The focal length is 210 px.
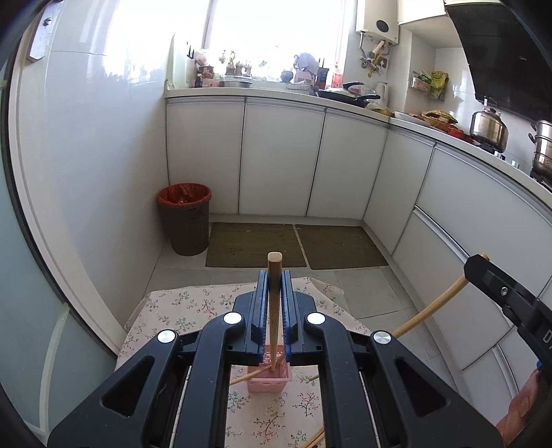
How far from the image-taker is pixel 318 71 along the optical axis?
3.772 ft

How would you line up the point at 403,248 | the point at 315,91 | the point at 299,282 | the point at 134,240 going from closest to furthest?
the point at 299,282 → the point at 134,240 → the point at 403,248 → the point at 315,91

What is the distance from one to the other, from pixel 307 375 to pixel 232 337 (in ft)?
1.335

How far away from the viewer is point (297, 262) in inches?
41.55

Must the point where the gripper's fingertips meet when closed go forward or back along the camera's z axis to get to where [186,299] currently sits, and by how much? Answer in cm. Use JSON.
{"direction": "forward", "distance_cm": 35.4}

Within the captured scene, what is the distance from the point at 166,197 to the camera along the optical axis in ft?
3.066

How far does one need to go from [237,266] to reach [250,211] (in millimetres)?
371

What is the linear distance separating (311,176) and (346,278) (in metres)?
0.570

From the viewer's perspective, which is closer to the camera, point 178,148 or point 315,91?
point 178,148

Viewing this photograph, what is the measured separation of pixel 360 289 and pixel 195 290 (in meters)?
0.757

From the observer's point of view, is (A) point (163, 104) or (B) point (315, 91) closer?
(A) point (163, 104)

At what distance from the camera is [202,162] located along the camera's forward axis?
1021 millimetres

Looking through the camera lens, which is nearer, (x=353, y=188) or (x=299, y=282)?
(x=299, y=282)

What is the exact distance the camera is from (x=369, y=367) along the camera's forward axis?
59 mm

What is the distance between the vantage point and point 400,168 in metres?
0.952

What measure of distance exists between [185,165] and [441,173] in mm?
1226

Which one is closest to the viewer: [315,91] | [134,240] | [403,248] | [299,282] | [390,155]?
[299,282]

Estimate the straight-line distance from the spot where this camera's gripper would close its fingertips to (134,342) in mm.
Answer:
458

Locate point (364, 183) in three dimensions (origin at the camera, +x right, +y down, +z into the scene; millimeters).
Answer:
(537, -250, 1195)

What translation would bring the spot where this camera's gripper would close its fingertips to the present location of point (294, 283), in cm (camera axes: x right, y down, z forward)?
(5.2, 12.7, 44.6)

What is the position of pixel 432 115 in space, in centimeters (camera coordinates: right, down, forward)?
(97.3, -68.4, 92.5)

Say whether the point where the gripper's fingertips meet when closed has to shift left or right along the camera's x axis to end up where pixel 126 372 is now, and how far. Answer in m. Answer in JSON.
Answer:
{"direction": "left", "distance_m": 0.048}

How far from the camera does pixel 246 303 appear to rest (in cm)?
9.4

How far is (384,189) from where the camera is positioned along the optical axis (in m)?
1.098

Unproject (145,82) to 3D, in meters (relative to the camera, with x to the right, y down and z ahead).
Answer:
(-0.507, -0.551, 0.565)

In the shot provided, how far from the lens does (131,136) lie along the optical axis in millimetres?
584
